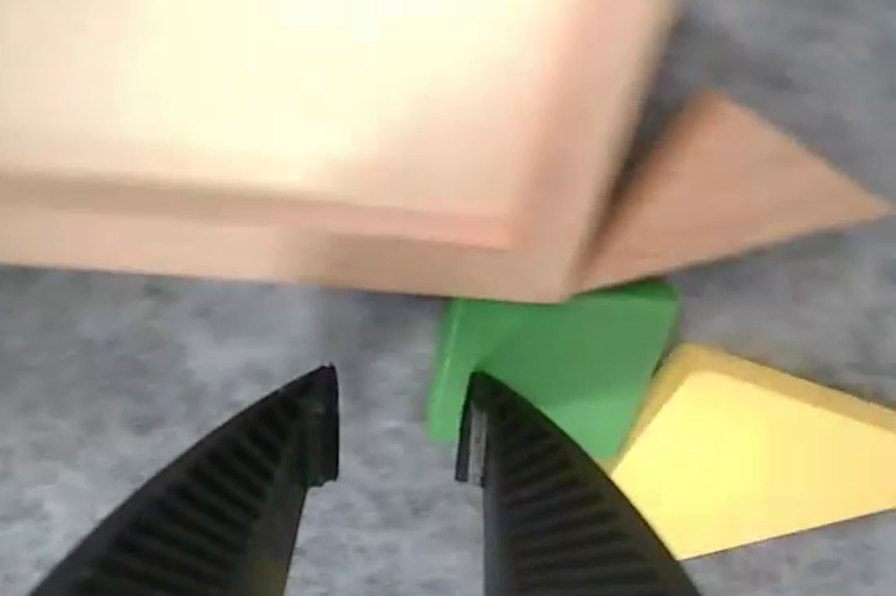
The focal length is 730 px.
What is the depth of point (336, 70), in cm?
9.6
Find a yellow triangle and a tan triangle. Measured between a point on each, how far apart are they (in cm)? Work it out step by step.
Yellow triangle: pixel (765, 446), depth ≈ 13.1 cm
Tan triangle: pixel (716, 185), depth ≈ 9.9 cm
Difference across the image ≈ 4.8 cm
Depth difference = 13.1 − 9.9 = 3.2 cm
Distance = √(difference across the image² + depth difference²) = √(4.8² + 3.2²) = 5.8 cm
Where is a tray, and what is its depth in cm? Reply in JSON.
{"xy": [266, 99], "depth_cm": 9.8}
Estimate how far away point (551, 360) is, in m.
0.122
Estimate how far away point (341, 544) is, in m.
0.155
